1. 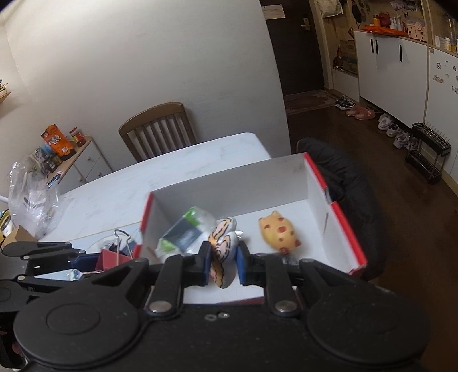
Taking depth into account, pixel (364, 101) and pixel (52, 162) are 302.3 cm apart.
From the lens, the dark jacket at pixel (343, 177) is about 35.8 cm away.
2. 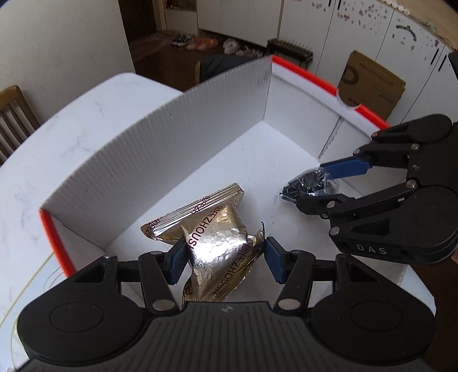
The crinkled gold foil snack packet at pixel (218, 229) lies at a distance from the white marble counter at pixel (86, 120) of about 33.5 cm.
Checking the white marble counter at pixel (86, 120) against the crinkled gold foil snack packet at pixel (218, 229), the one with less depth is the crinkled gold foil snack packet.
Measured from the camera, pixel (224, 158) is 26.6 cm away.
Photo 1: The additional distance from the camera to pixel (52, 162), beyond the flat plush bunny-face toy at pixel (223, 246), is 90.3 cm.
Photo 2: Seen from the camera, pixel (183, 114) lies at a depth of 18.3 cm.
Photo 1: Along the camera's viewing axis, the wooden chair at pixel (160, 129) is 127.3 cm out.
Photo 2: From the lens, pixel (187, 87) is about 157.8 cm away.
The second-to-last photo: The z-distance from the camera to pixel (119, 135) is 127.2 cm.
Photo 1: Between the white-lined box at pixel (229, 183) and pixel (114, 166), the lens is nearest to the white-lined box at pixel (229, 183).
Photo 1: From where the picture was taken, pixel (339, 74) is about 214.6 cm away.
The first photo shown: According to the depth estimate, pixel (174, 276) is 7.7 cm from the camera.
